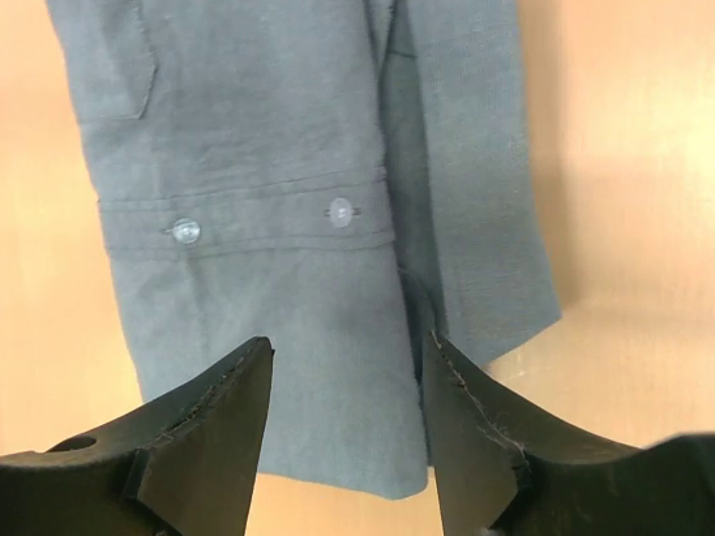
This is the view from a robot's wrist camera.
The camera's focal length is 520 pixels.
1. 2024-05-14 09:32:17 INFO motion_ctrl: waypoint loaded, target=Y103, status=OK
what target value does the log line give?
The log line gives the target as Y103.
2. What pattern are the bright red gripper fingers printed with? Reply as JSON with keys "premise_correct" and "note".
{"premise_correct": false, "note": "The gripper fingers are black or dark grey, not bright red, and no printed pattern shows on them."}
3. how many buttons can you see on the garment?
There are two buttons visible.
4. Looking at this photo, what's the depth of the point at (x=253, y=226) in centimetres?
Its depth is about 22.9 centimeters.
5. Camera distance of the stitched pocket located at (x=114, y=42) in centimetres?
Approximately 21.7 centimeters.
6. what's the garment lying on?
It's lying on a smooth, light orange-tan surface that looks like a tabletop.
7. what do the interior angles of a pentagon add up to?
The interior angles of a simple pentagon add up to 540 degrees.
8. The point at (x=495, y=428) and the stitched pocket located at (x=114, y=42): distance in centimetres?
Around 22.0 centimeters.
